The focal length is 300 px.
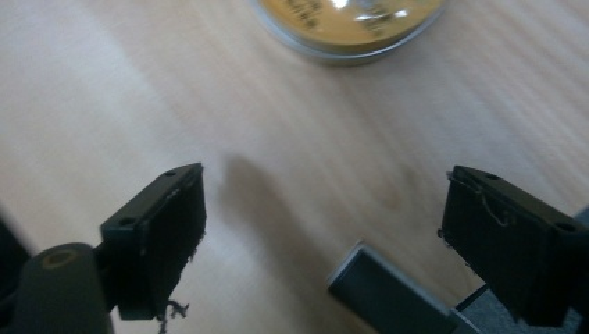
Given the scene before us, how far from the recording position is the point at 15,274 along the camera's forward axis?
11.9 centimetres

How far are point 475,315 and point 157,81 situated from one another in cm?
14.9

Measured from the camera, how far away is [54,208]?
12.0cm

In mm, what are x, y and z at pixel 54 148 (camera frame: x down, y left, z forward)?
(-7, 95, 119)

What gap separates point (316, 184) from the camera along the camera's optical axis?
0.374 ft

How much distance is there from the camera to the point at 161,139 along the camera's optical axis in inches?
4.59

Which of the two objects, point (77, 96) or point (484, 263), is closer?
point (484, 263)

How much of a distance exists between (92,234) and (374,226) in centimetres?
11.0

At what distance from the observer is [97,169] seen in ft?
0.388

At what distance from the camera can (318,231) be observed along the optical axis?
0.114 metres

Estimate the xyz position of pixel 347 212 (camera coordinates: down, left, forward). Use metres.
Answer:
(0.017, -0.020, 0.114)

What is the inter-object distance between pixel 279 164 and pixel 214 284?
53 mm

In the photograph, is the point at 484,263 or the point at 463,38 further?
the point at 463,38

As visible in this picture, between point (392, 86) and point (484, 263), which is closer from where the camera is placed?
point (484, 263)

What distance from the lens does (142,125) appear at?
0.117m

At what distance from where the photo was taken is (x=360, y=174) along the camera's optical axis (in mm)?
113

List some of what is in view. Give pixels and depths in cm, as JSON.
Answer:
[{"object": "tin", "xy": [347, 27], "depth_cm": 9.0}]
